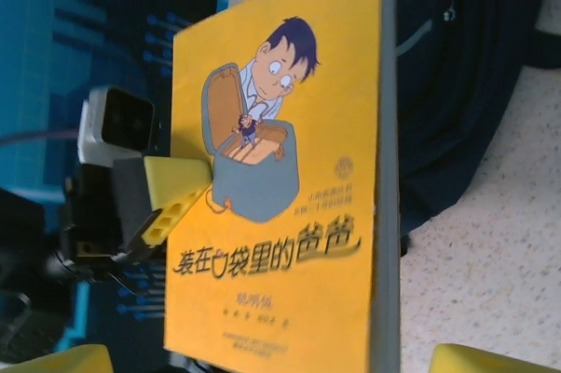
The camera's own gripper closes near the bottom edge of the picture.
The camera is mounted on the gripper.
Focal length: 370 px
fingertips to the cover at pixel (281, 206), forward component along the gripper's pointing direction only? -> about 9.9 cm
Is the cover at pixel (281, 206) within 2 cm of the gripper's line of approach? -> yes
